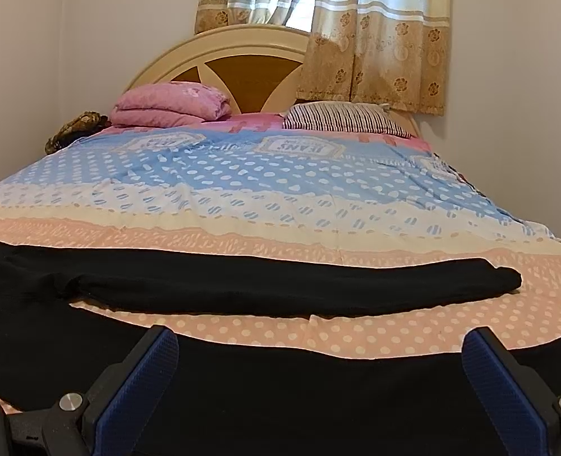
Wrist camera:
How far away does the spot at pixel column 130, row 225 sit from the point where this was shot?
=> Approximately 62 cm.
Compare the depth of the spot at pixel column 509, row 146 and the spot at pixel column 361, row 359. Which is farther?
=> The spot at pixel column 509, row 146.
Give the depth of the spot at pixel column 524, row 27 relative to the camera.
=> Approximately 139 cm.
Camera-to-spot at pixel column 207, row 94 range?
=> Approximately 163 cm.
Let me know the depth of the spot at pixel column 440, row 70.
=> Approximately 170 cm.
